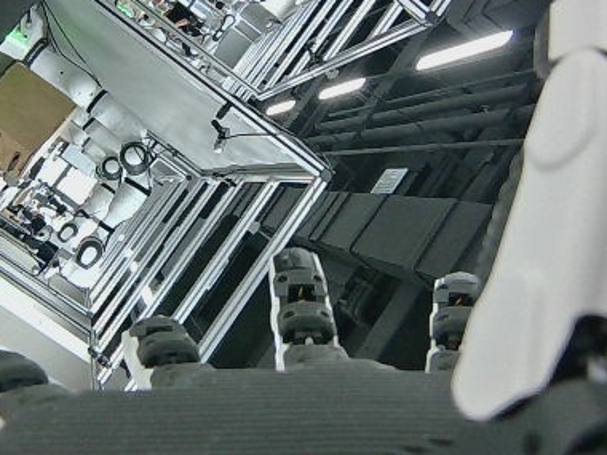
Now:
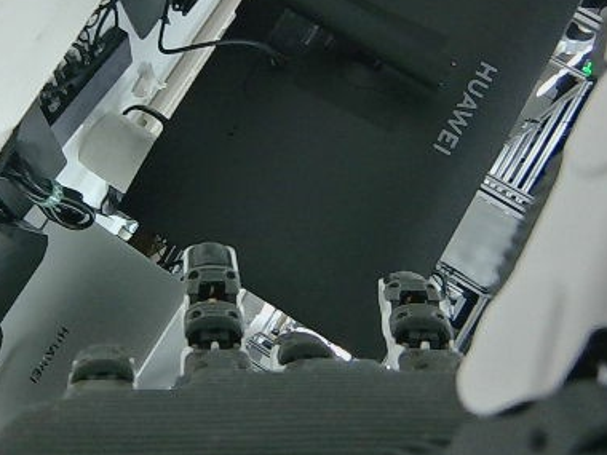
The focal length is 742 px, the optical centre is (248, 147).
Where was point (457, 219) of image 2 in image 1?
[3, 32]
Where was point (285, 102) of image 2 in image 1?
out of view
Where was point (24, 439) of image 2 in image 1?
on the gripper
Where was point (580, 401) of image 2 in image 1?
on the gripper
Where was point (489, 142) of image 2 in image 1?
out of view
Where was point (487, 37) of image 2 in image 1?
out of view
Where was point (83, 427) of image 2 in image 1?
on the gripper
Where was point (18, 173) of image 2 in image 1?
out of view
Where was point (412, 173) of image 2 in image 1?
out of view
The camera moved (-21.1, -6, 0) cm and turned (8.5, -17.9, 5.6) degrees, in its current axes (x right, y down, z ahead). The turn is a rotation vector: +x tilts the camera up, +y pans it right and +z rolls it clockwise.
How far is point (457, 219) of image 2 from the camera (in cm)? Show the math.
In image 1: (3, 32)
Lens distortion: small
Corrected for the turn = (3, 32) rotated by (-8.5, 17.9, -5.6) degrees = (240, 159)
Shift in x = 240 − 457 = -217 px
Pixels from centre = 240 − 248 = -8 px
Depth = (focal length × move right − pixels from centre × move ahead) ÷ shift = (742 × (-21.1) − (-8) × 0) ÷ (-217) = (-15656.2 − 0) ÷ (-217) = -15656.2 ÷ (-217) = 72.1 cm
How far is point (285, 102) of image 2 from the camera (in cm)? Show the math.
In image 1: out of view, so can't triangulate
Depth by eye ≈ 78.3 cm
